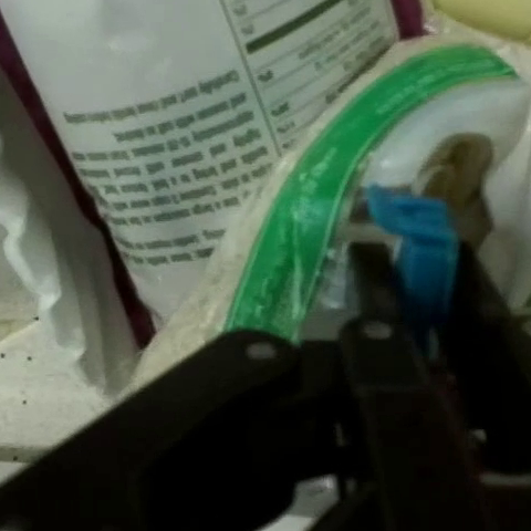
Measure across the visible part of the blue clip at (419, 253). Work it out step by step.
Real span: about 1.2 cm
Edge pixels: (396, 262), (458, 240)
Span in pixels = sqrt((458 - 396)^2 + (262 - 240)^2) = 66 px
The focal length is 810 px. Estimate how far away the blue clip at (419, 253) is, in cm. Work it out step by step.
Distance from the camera = focal length * real span / span in pixels = 810 * 1.2 / 66 = 14.7 cm
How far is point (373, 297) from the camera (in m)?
0.143
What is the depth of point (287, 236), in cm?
17.4
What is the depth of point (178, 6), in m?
0.179
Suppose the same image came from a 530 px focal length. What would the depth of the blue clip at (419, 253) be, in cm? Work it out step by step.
Distance from the camera = focal length * real span / span in pixels = 530 * 1.2 / 66 = 9.6 cm
